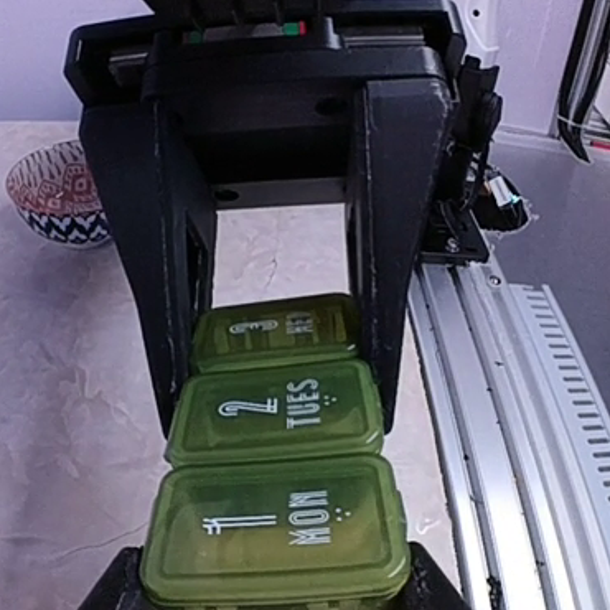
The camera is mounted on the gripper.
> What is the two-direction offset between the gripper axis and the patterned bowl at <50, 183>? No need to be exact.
Left: 18 cm; down: 4 cm
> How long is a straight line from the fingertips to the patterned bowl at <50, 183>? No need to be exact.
Approx. 43 cm
